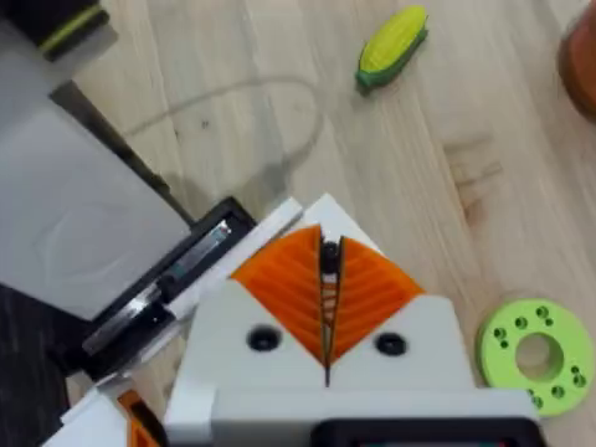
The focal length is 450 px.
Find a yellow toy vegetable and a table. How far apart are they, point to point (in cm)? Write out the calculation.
Yellow toy vegetable: pixel (391, 45), depth ≈ 38.9 cm
Table: pixel (284, 75), depth ≈ 41.6 cm
Gap across the image ≈ 9.5 cm
Depth gap = 41.6 − 38.9 = 2.7 cm
Total distance = √(gap across the image² + depth gap²) = √(9.5² + 2.7²) = 9.9 cm
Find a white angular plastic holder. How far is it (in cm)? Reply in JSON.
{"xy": [273, 226], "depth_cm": 20.6}
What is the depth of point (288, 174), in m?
0.400
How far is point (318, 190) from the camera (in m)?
0.398
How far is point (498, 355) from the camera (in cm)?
35.7
